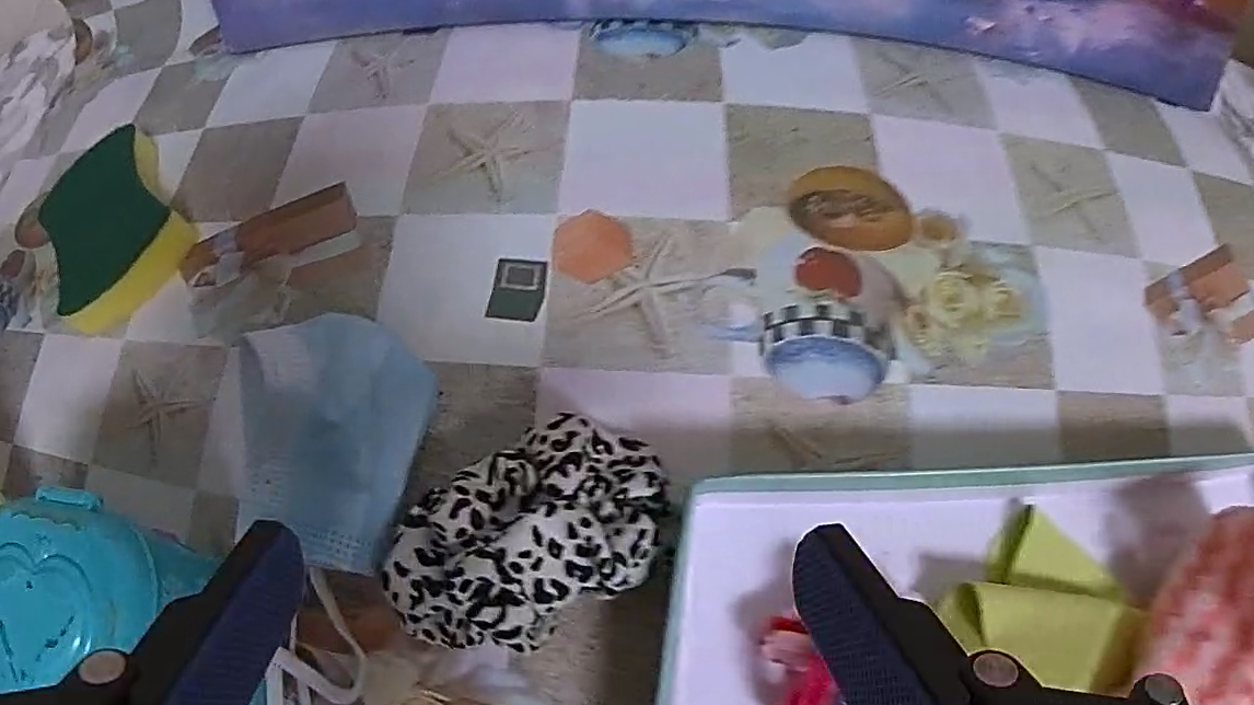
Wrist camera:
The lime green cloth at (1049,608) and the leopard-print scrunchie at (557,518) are 16.2 cm apart.
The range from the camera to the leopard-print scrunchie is 18.1 cm.
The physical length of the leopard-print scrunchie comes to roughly 9.0 cm.
